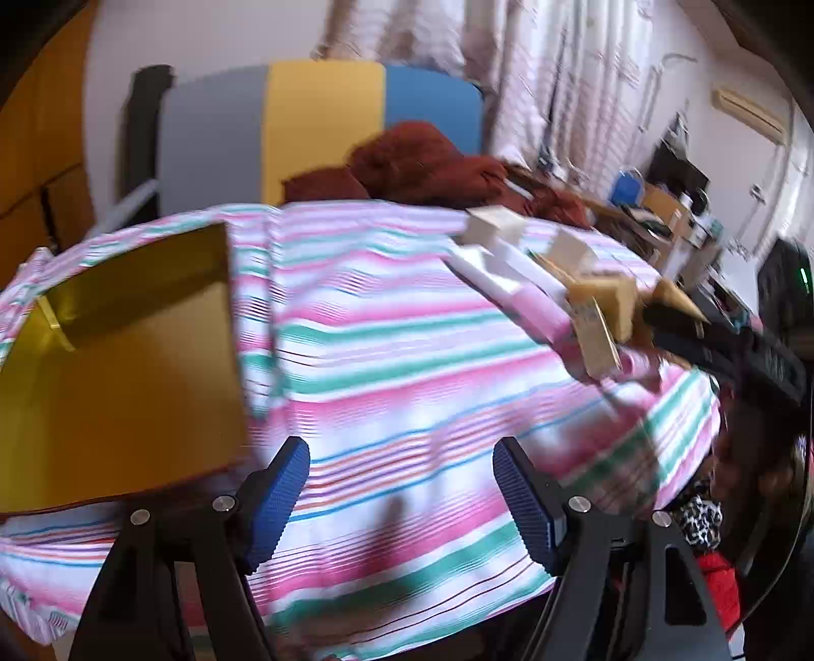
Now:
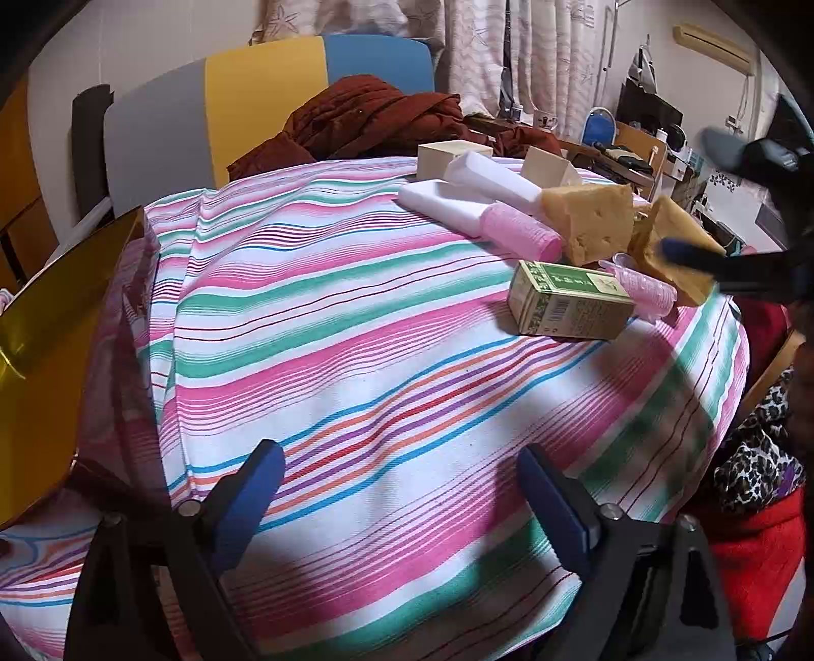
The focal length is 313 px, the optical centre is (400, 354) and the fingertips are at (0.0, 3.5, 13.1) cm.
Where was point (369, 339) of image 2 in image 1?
[430, 383]
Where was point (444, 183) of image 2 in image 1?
[486, 253]
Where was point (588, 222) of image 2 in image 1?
[595, 312]
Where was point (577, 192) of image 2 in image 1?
[590, 284]
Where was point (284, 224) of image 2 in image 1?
[355, 270]
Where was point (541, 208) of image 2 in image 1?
[560, 294]
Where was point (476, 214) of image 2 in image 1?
[509, 289]
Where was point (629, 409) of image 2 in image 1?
[598, 454]
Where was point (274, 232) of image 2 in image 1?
[347, 276]
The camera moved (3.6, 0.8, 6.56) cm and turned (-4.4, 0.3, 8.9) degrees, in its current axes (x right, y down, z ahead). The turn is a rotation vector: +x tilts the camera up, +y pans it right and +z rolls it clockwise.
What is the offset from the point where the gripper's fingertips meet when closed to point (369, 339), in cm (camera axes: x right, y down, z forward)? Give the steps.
Match in image 1: (430, 383)
Lens distortion: small
Without the rotation = (430, 383) rotated by (4.4, -0.3, -8.9) degrees = (430, 354)
Disparity in x = 430 - 369 = 61 px
Pixels from centre = 430 - 400 = 30 px
Depth = (focal length * move right - pixels from centre * move ahead) / disparity = (313 * 3.6 - 30 * 6.56) / 61 = (1126.8 - 196.8) / 61 = 930 / 61 = 15.2 cm
Right of the camera = (x - centre x) * depth / focal length = (369 - 400) * 15.2 / 313 = -1.5 cm
Down from the camera = (y - centre y) * depth / focal length = (339 - 354) * 15.2 / 313 = -0.7 cm
Offset = (right, down, depth) - fingertips = (-1.5, -0.7, 15.2) - (0.0, 3.5, 13.1) = (-1.5, -4.2, 2.1) cm
Between the fingers? no
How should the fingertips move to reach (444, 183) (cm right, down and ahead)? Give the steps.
Match in image 1: (486, 253)
Lens distortion: too large to triangulate
Estimated depth: about 28.0 cm
Right of the camera: about 4.5 cm
Down from the camera: about -17.3 cm
Offset = (right, down, depth) - fingertips = (4.5, -17.3, 28.0) - (0.0, 3.5, 13.1) = (4.5, -20.8, 14.9) cm
Between the fingers? no
